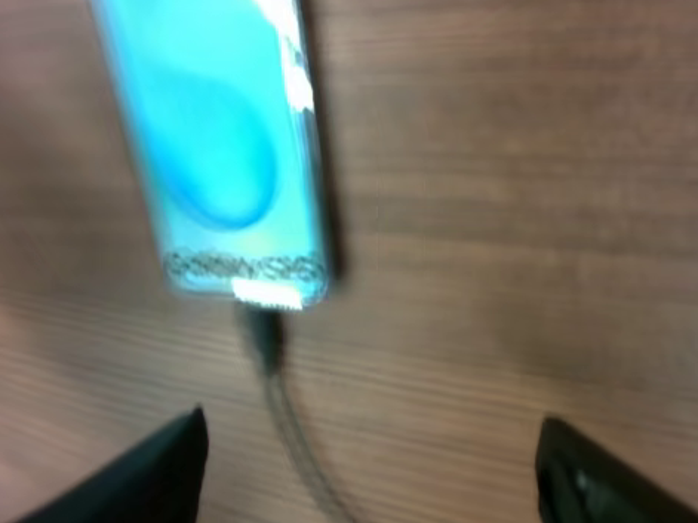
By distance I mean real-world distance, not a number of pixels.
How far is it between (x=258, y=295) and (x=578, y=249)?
0.105m

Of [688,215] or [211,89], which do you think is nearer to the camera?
[688,215]

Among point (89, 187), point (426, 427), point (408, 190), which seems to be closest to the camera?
point (408, 190)

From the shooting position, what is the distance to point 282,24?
0.439 ft

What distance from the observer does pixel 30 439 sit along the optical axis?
290mm

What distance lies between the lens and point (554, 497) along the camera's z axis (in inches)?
3.27

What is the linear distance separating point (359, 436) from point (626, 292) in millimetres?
112

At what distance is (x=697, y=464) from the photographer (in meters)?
0.141

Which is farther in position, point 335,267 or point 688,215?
point 335,267

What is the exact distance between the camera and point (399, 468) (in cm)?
18.8

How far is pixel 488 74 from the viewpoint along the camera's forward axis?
0.126m

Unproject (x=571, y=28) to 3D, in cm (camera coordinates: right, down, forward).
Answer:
(5.5, -5.7, 11.5)

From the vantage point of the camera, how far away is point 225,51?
0.143 m

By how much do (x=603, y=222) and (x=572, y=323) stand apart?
0.105ft

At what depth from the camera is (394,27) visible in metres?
0.130

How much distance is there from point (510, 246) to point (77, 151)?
167 millimetres

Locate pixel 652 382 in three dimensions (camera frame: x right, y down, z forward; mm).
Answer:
(90, 36, 138)

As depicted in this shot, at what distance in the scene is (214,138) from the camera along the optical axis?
0.156 m

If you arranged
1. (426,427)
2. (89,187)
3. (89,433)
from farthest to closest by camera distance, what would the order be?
(89,433)
(89,187)
(426,427)

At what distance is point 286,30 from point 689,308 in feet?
0.444

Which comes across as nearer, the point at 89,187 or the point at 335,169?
the point at 335,169

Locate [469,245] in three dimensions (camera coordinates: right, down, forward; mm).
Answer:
(37, -5, 144)
